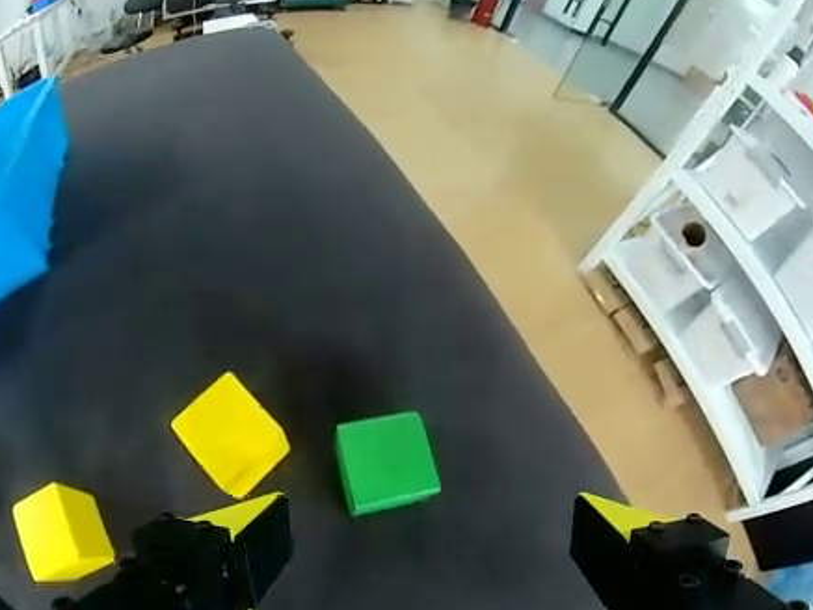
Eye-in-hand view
If x increases rightward in the image, is the image x of the yellow cube at (229, 432) minus the image x of the green cube at (386, 460) positive or negative?
[A] negative
[B] positive
Answer:
[A] negative
To get the green cube at (386, 460) sliding toward the yellow cube at (229, 432), which side of it do I hit, left or right, camera view?
[A] left
[B] right
Answer:
[B] right
